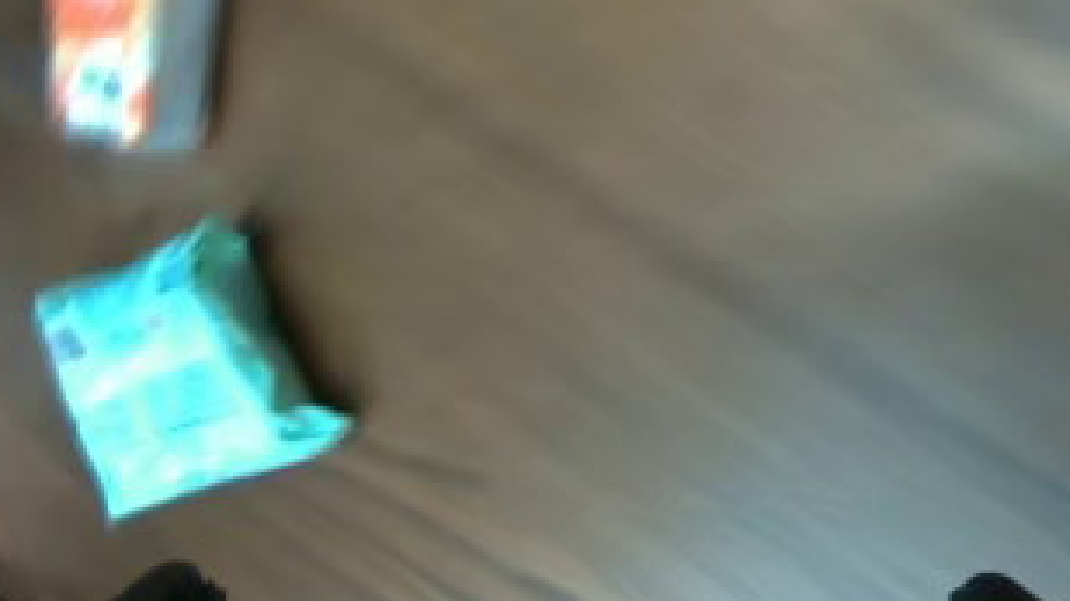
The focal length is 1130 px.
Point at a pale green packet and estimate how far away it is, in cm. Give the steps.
Position in the image: (192, 411)
Endpoints: (140, 262), (234, 479)
Size in pixels = √((234 − 140)² + (479 − 262)²) = 236 px
Real size ≈ 6.8 cm
Depth = focal length × real size ÷ size in pixels = 1130 × 6.8 ÷ 236 = 32.6 cm
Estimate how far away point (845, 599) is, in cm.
24.8
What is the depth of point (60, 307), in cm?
35.6
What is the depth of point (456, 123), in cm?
28.8
